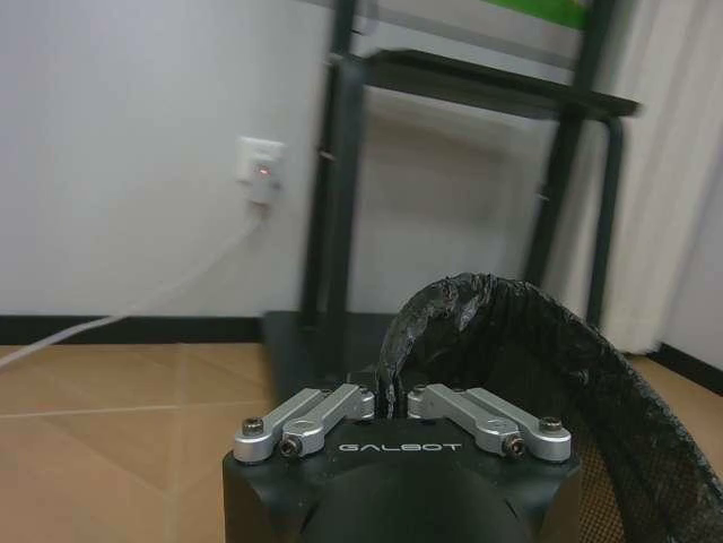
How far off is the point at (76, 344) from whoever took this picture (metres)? 0.875 m
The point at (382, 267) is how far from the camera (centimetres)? 105.9 cm
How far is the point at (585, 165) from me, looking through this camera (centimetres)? 100.2 cm
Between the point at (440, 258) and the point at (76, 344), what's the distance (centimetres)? 81.1 cm
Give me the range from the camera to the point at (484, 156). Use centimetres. 105.4 cm
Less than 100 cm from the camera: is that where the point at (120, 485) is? yes
